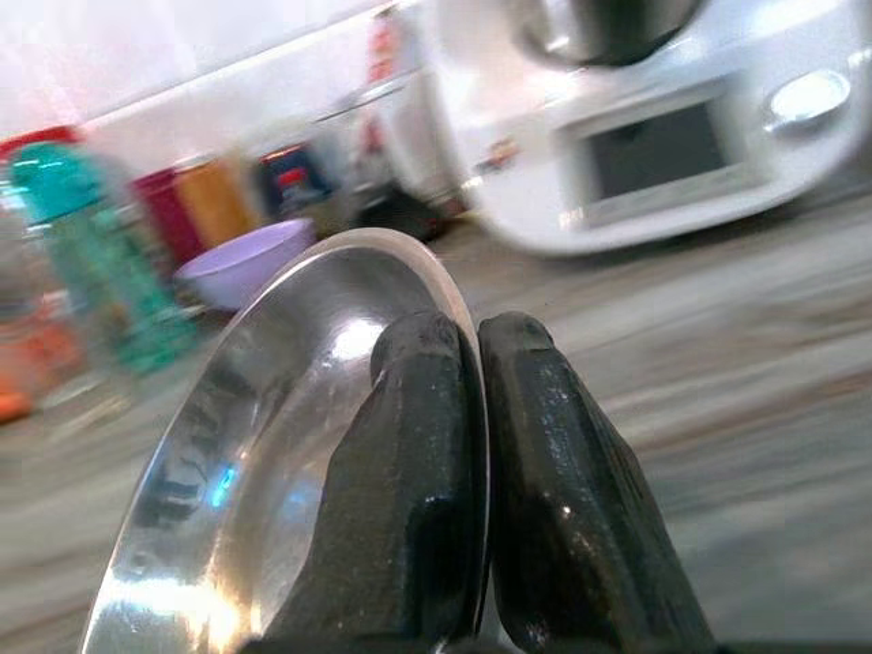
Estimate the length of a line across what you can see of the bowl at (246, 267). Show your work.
True size ≈ 12.1 cm
Edges: (197, 292), (313, 234)
Apparent size = √((313 - 197)² + (292 - 234)²) = 130 px
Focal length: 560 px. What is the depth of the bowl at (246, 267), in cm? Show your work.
Depth = focal length × true size / apparent size = 560 × 12.1 / 130 = 52.1 cm
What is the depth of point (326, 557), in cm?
5.7
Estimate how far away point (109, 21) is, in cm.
63.7
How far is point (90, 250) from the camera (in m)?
0.45
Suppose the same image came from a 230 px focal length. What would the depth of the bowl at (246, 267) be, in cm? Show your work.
Depth = focal length × true size / apparent size = 230 × 12.1 / 130 = 21.4 cm
